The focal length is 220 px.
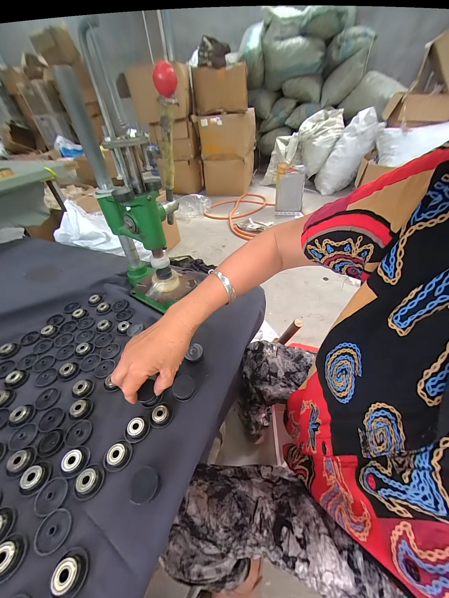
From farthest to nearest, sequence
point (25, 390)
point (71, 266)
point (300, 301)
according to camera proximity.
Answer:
point (300, 301)
point (71, 266)
point (25, 390)

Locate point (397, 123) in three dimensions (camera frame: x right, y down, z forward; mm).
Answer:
(1566, -1589, 1972)

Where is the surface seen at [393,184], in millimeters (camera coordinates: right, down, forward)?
(158, -107, 204)

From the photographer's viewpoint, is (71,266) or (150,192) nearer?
(150,192)

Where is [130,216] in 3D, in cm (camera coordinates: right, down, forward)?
(-16.7, -14.7, 38.9)

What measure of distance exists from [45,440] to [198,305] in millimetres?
280

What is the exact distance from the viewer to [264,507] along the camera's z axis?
11.91 inches

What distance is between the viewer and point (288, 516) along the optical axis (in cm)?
29.9

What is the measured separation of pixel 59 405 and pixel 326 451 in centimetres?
40.0

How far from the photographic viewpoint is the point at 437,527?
16.7cm

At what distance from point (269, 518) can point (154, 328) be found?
0.986 ft

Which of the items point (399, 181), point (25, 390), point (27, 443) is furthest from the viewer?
point (25, 390)

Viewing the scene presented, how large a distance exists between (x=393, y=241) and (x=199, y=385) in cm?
31.8

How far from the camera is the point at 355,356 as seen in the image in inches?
10.08

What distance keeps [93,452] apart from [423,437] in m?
0.358

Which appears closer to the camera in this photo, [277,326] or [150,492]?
[150,492]

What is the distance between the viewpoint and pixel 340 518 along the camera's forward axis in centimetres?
25.1

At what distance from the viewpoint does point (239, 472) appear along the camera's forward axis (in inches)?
13.51

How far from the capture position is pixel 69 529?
9.23 inches

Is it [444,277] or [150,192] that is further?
[150,192]

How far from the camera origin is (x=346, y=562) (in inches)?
10.78

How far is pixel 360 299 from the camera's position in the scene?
0.809ft

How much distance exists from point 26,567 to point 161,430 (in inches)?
6.44
